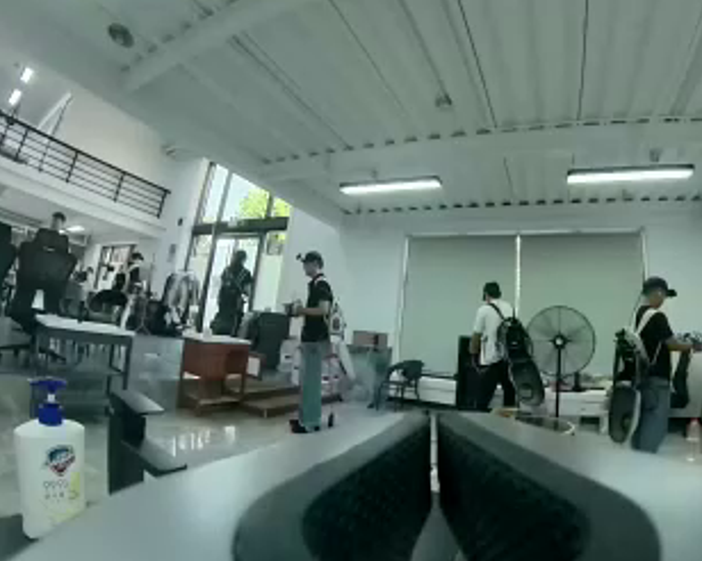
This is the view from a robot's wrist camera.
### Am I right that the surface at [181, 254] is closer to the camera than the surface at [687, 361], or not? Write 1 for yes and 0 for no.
0

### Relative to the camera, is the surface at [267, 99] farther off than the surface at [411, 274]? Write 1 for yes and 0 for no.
0

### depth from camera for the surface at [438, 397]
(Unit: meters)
5.55

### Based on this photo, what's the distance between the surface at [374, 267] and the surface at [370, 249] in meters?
0.36

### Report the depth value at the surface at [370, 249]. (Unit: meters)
6.47

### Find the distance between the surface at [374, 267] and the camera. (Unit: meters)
6.40

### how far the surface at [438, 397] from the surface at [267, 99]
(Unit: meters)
5.00

